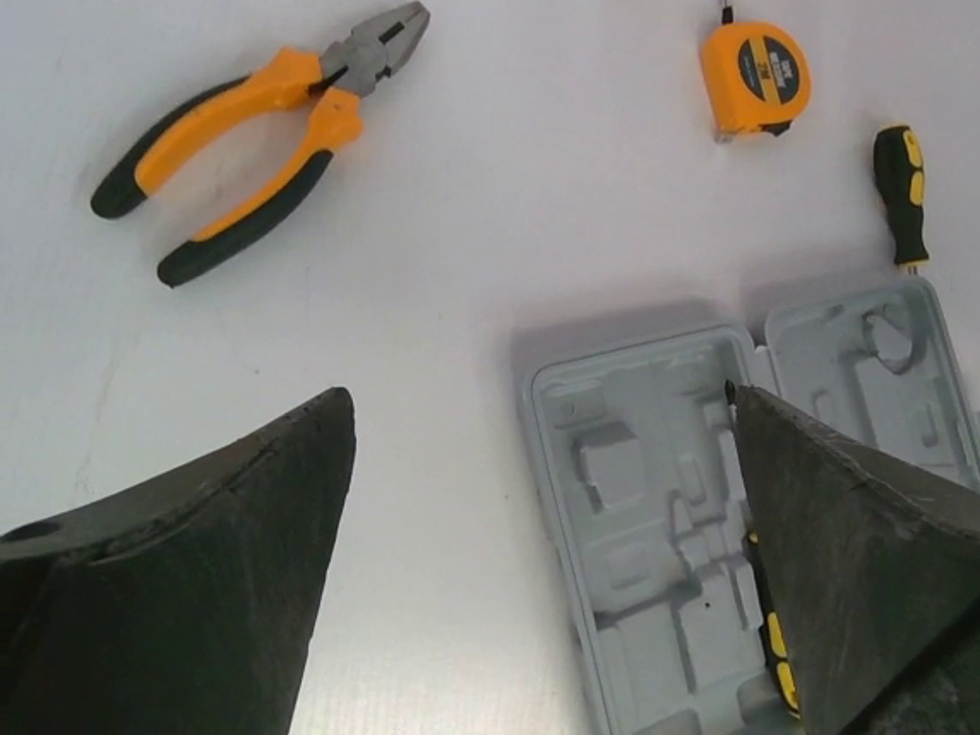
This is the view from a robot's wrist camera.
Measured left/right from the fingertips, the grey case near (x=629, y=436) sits 1.5 inches right.
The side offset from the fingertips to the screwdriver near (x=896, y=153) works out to 7.9 inches right.
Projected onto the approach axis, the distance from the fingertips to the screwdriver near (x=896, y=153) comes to 9.4 inches.
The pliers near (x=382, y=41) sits 8.5 inches from the gripper's fingertips.
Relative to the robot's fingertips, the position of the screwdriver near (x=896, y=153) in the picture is higher.
